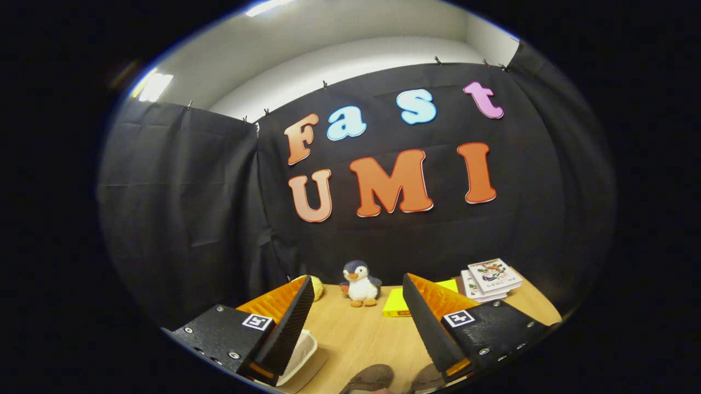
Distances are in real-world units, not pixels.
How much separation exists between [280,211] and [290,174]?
0.292m

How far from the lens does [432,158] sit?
2.440 ft

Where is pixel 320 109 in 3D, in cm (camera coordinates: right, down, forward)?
(-22.4, -67.9, 96.0)

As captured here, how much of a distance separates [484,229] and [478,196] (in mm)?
175

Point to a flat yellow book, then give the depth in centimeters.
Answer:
[395, 304], 53.6 centimeters

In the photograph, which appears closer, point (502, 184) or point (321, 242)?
point (502, 184)

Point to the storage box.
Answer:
[304,350]

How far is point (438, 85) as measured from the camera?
669 mm

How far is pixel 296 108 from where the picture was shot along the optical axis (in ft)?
3.410

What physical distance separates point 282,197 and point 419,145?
0.903 metres

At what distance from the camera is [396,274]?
85.0cm

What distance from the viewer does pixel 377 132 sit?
0.835 metres

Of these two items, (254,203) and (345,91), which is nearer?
(345,91)

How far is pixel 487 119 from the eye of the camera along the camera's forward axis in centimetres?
60.4

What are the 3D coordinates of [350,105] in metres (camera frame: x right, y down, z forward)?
(-0.033, -0.639, 0.878)

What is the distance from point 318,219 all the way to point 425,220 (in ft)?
1.925

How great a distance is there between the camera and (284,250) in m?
1.170

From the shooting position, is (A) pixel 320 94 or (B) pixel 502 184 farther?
(A) pixel 320 94

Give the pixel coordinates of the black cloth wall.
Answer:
(181,219)

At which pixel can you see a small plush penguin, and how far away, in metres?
(360,283), 0.658 metres

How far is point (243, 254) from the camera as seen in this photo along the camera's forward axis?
1.012 metres

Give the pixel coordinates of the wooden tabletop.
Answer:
[361, 339]
